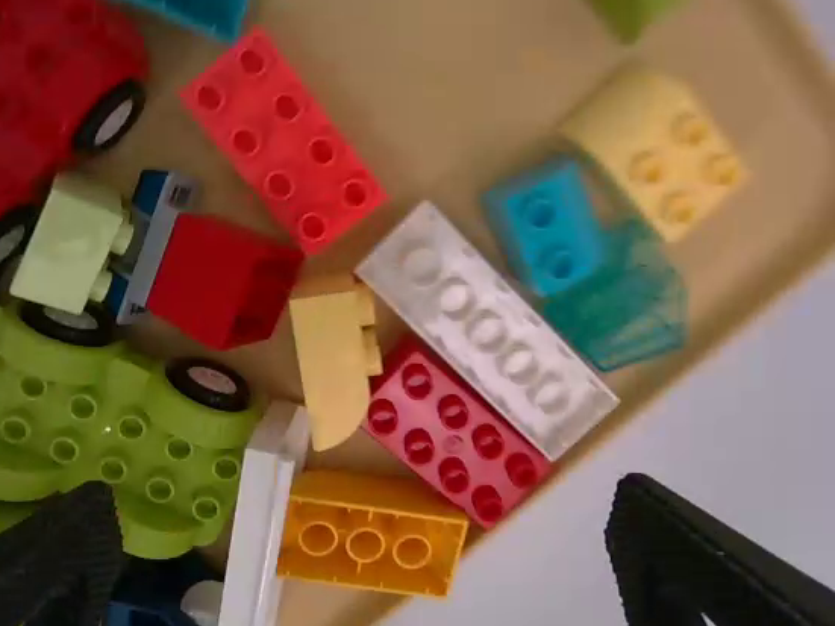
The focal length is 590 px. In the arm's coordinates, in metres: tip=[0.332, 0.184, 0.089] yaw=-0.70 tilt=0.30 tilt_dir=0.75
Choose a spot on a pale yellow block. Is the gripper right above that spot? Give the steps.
Pale yellow block: at (655, 147)
Spot straight below the gripper: (354, 365)
Error right in the image ≈ 0.093 m
Error up in the image ≈ 0.065 m
Image right, in the arm's axes = (cos(yaw), sin(yaw)) = (cos(-0.70), sin(-0.70)) = (0.765, -0.644)
Image up, in the arm's axes = (-sin(yaw), cos(yaw)) = (0.644, 0.765)
Move = error right * image right + error up * image up = 0.093 * (0.765, -0.644) + 0.065 * (0.644, 0.765) = (0.113, -0.010) m
Goal = tip + move = (0.332, 0.184) + (0.113, -0.010) = (0.445, 0.174) m
Distance to move = sqrt(0.113^2 + (-0.010)^2) = 0.113 m
Lined up (within 0.02 m)? 0.113 >= 0.02, so no
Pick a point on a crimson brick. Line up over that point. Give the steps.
Crimson brick: at (452, 434)
Spot straight below the gripper: (354, 365)
Error right in the image ≈ 0.032 m
Error up in the image ≈ -0.028 m
Image right, in the arm's axes = (cos(yaw), sin(yaw)) = (cos(-0.70), sin(-0.70)) = (0.765, -0.644)
Image up, in the arm's axes = (-sin(yaw), cos(yaw)) = (0.644, 0.765)
Move = error right * image right + error up * image up = 0.032 * (0.765, -0.644) + (-0.028) * (0.644, 0.765) = (0.006, -0.042) m
Goal = tip + move = (0.332, 0.184) + (0.006, -0.042) = (0.338, 0.142) m
Distance to move = sqrt(0.006^2 + (-0.042)^2) = 0.042 m
Lined up before moving (within 0.02 m)? 0.042 >= 0.02, so no
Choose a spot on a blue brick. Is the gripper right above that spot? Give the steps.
Blue brick: at (543, 225)
Spot straight below the gripper: (354, 365)
Error right in the image ≈ 0.055 m
Error up in the image ≈ 0.042 m
Image right, in the arm's axes = (cos(yaw), sin(yaw)) = (cos(-0.70), sin(-0.70)) = (0.765, -0.644)
Image up, in the arm's axes = (-sin(yaw), cos(yaw)) = (0.644, 0.765)
Move = error right * image right + error up * image up = 0.055 * (0.765, -0.644) + 0.042 * (0.644, 0.765) = (0.069, -0.003) m
Goal = tip + move = (0.332, 0.184) + (0.069, -0.003) = (0.401, 0.181) m
Distance to move = sqrt(0.069^2 + (-0.003)^2) = 0.069 m
Lined up (within 0.02 m)? 0.069 >= 0.02, so no
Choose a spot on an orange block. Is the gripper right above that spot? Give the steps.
Orange block: at (375, 537)
Spot straight below the gripper: (354, 365)
Error right in the image ≈ 0.006 m
Error up in the image ≈ -0.065 m
Image right, in the arm's axes = (cos(yaw), sin(yaw)) = (cos(-0.70), sin(-0.70)) = (0.765, -0.644)
Image up, in the arm's axes = (-sin(yaw), cos(yaw)) = (0.644, 0.765)
Move = error right * image right + error up * image up = 0.006 * (0.765, -0.644) + (-0.065) * (0.644, 0.765) = (-0.037, -0.054) m
Goal = tip + move = (0.332, 0.184) + (-0.037, -0.054) = (0.295, 0.130) m
Distance to move = sqrt((-0.037)^2 + (-0.054)^2) = 0.065 m
Lined up (within 0.02 m)? 0.065 >= 0.02, so no
